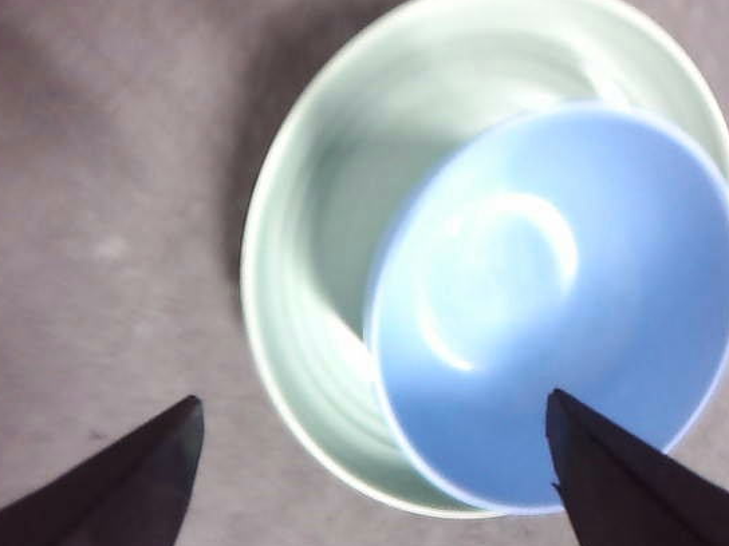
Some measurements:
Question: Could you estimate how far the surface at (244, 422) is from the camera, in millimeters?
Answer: 236 mm

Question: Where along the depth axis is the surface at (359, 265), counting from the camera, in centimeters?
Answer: 23.1 cm

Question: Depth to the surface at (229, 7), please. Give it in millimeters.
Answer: 202 mm

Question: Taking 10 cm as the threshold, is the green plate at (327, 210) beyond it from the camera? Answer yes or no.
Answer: yes

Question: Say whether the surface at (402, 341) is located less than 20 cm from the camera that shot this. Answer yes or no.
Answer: no

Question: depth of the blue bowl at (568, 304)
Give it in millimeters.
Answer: 255 mm

